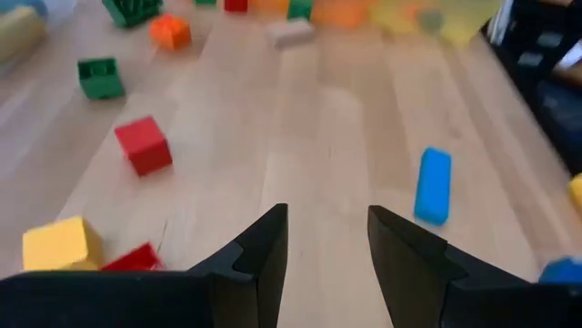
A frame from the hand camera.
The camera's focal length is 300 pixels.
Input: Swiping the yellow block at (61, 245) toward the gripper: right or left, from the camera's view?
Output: Right
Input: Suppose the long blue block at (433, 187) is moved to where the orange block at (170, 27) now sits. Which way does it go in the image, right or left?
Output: Left
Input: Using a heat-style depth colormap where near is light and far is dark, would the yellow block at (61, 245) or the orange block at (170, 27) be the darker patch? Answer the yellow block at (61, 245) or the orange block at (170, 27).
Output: The orange block
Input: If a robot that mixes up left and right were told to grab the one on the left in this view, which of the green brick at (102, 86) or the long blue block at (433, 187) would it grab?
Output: The long blue block
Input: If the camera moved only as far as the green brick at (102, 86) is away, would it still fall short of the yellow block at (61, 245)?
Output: No
